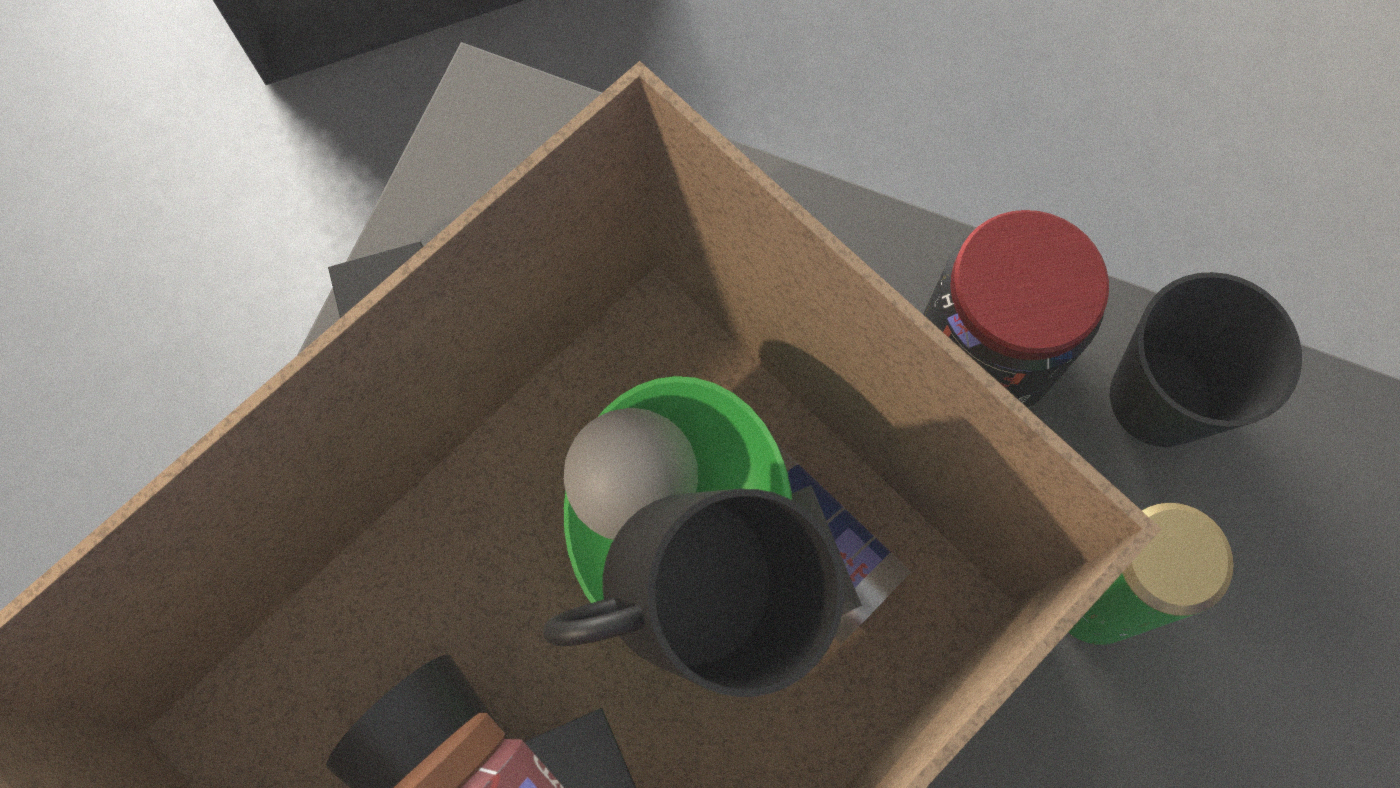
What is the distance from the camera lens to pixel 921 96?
185.2 centimetres

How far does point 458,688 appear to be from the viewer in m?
0.644

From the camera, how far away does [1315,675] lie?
705mm

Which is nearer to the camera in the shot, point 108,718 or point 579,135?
point 579,135

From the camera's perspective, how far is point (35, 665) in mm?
541

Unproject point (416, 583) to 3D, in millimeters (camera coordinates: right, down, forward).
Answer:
(-160, 107, 718)

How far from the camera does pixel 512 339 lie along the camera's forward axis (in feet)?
2.244

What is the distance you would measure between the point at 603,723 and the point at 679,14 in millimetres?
1485

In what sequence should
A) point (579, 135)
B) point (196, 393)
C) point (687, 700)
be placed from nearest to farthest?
point (579, 135)
point (687, 700)
point (196, 393)

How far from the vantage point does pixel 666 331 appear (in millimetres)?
763

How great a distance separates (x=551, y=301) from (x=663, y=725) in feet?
0.785

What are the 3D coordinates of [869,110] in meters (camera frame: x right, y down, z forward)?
(0.246, -0.412, 1.845)

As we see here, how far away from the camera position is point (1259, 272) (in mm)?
1769

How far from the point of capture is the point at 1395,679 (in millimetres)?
705

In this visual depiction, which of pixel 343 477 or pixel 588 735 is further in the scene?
pixel 343 477

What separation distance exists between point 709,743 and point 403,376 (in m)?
0.260

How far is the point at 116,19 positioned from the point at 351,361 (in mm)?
1608
